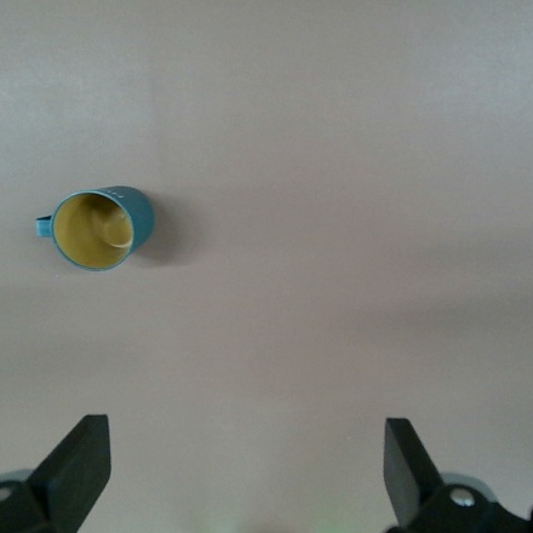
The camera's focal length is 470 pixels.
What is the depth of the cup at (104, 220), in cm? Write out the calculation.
Physical size: about 11.2 cm
Edge pixels: (62, 253), (142, 193)
Apparent size = sqrt((142 - 62)^2 + (253 - 193)^2) = 100 px
Depth = focal length * physical size / apparent size = 470 * 11.2 / 100 = 52.6 cm
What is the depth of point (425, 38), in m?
0.519
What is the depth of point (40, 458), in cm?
63.1
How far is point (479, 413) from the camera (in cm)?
62.9
